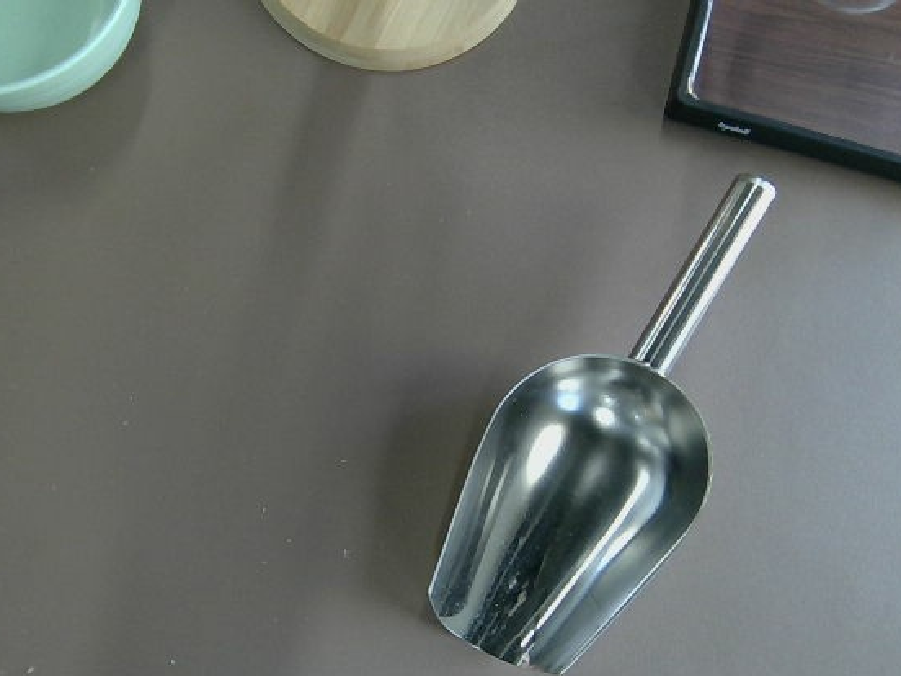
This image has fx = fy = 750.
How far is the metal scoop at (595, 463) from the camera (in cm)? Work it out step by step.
True size ≈ 23.3 cm
Edges: (498, 658), (739, 176)
Apparent size = √((739 − 498)² + (658 − 176)²) = 539 px
Distance from the camera = focal length × true size ÷ apparent size = 750 × 23.3 ÷ 539 = 32.4 cm
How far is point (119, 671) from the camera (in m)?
0.343
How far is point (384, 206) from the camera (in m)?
0.372
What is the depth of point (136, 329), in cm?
36.2
